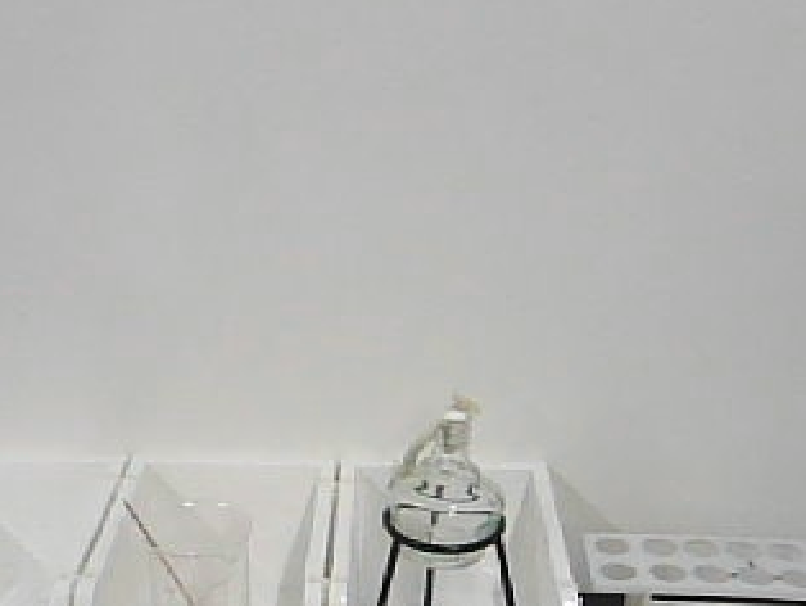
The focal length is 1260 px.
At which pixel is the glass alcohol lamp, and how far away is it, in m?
(440, 517), 0.832 m
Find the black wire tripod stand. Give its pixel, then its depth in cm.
(496, 543), 95.9 cm
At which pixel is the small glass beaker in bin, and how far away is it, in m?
(204, 550), 0.963 m
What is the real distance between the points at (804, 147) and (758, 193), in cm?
4.2
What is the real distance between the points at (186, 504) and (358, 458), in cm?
13.5
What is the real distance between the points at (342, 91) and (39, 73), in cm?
20.3
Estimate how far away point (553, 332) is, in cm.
90.0
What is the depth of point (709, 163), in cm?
85.3
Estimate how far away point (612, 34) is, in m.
0.821
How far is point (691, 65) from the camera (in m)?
0.827
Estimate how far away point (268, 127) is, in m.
0.854
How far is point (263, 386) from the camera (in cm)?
93.0
